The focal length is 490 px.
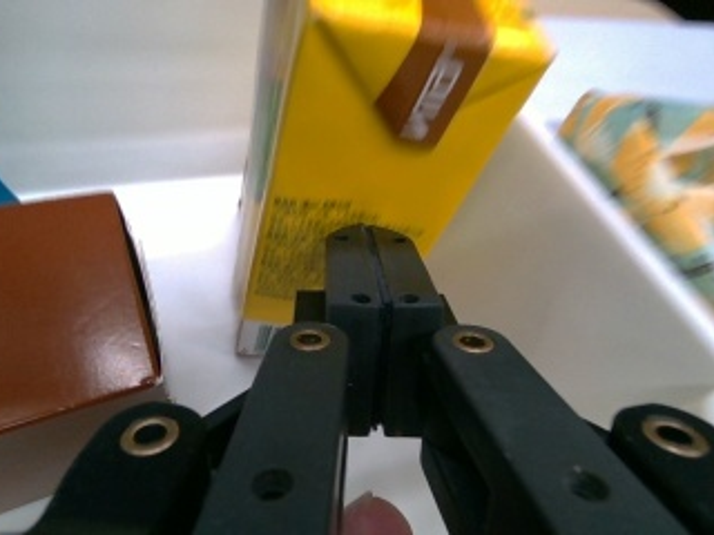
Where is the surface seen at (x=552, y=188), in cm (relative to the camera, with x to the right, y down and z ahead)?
(4.5, -1.8, 11.4)

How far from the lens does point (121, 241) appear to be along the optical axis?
0.325 feet

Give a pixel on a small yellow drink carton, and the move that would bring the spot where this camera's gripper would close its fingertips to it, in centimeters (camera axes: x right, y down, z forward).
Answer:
[384, 146], offset (0.1, -2.6, -1.6)

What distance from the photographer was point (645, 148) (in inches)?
6.21

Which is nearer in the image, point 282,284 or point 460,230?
point 282,284

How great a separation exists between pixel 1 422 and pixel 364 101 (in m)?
0.082

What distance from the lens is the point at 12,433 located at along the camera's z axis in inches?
3.04

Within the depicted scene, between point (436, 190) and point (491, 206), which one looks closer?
point (436, 190)

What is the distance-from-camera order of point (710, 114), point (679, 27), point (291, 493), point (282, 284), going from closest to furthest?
point (291, 493), point (282, 284), point (710, 114), point (679, 27)

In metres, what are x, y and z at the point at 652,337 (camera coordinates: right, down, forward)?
(0.058, 0.014, 0.097)

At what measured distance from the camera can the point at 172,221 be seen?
0.569 feet

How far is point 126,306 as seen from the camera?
9.2 centimetres

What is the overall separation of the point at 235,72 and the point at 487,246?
117mm

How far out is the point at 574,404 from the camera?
116 millimetres

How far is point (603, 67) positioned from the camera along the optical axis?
13.41 inches

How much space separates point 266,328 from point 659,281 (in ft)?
0.299

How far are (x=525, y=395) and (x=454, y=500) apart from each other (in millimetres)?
20

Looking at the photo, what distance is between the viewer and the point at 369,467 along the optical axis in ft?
0.458
